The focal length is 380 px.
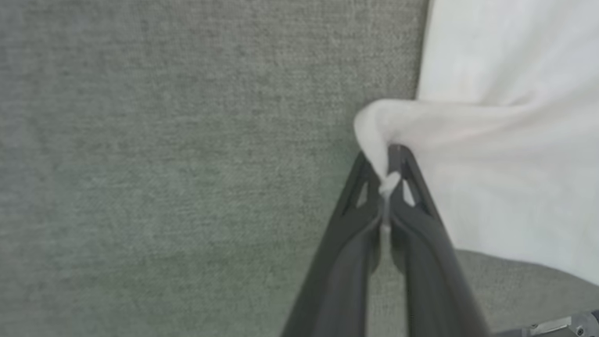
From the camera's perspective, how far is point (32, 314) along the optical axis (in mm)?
116

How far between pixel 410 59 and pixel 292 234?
0.058 meters

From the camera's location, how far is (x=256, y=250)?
0.113 m

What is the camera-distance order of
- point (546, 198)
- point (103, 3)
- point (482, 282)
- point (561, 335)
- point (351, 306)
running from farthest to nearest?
point (561, 335), point (482, 282), point (546, 198), point (103, 3), point (351, 306)

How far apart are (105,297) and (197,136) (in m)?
0.053

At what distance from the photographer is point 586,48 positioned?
9.2cm

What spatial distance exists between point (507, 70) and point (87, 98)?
0.343 ft

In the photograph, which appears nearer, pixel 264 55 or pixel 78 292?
pixel 264 55

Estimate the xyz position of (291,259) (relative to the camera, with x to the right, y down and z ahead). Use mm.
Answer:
(-2, 26, 115)

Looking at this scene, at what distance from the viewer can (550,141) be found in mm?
99

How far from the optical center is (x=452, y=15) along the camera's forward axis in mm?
89

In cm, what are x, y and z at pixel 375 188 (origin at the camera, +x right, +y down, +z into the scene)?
(1.8, 0.5, 8.7)

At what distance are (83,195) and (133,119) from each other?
2.3cm

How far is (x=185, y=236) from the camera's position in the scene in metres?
0.110

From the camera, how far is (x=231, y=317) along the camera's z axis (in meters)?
0.122

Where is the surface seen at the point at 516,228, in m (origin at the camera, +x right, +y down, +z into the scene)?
(0.068, 0.020, 0.112)

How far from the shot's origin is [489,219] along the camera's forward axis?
111 millimetres

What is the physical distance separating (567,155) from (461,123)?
0.124ft

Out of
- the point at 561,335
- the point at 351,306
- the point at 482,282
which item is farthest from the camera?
the point at 561,335

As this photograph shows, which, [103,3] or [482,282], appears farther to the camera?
[482,282]

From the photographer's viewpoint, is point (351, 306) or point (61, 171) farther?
point (61, 171)

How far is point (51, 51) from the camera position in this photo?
91mm

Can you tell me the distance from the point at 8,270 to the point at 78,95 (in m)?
0.051
